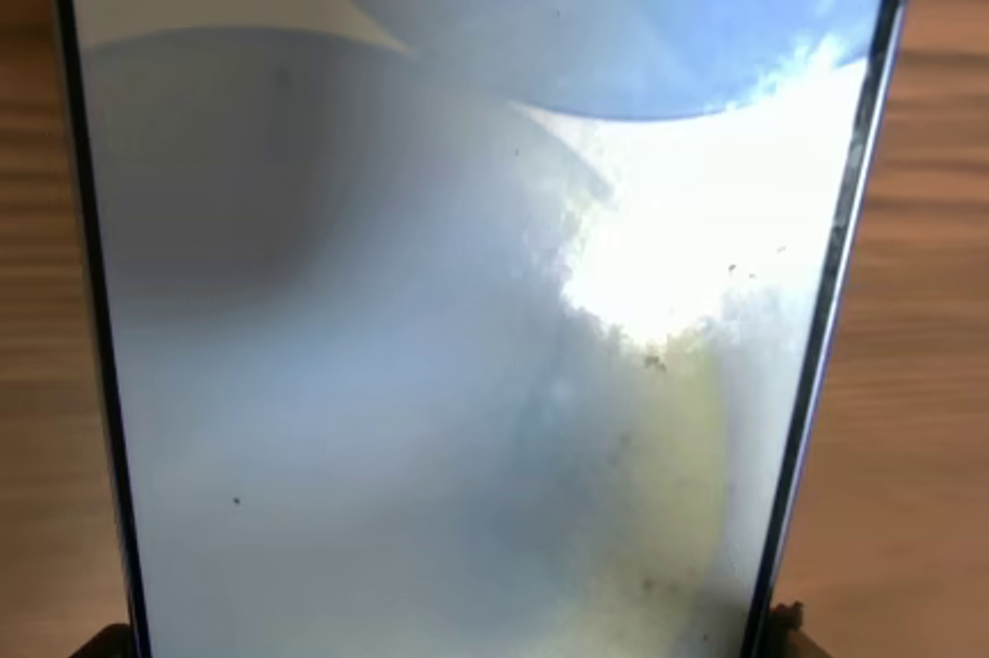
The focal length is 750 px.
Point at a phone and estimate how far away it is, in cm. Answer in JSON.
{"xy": [469, 209], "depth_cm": 7.4}
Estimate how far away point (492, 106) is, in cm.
7.0
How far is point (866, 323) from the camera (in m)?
0.175
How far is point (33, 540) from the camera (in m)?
0.174
